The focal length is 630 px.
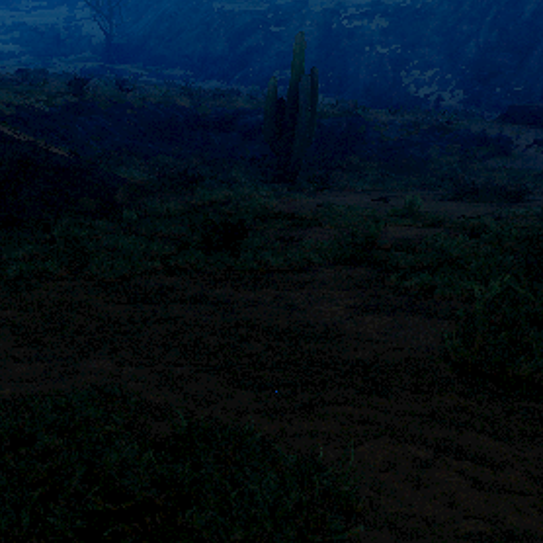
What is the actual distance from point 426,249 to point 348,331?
166 inches

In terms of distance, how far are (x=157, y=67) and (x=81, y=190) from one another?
160 ft

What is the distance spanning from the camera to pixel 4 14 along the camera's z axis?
73.5m

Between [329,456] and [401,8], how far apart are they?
5862 centimetres

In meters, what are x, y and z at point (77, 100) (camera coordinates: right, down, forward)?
(-7.52, -6.34, 24.56)

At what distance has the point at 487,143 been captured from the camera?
2919 cm

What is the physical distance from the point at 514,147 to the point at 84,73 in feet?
110

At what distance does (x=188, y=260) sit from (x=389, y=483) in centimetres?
504

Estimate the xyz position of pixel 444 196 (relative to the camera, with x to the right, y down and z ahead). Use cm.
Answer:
(433, -175, 1751)

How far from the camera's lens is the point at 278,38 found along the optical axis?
55.0 metres

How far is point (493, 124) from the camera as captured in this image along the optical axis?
31575mm

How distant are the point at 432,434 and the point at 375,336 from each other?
5.22 feet

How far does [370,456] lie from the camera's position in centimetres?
253

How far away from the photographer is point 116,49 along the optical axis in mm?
62018

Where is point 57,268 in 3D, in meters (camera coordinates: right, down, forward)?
(-2.29, -0.02, 6.54)

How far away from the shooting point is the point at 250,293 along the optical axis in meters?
5.69

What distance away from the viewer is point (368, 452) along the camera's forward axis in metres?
2.57

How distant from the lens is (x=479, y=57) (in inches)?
1892
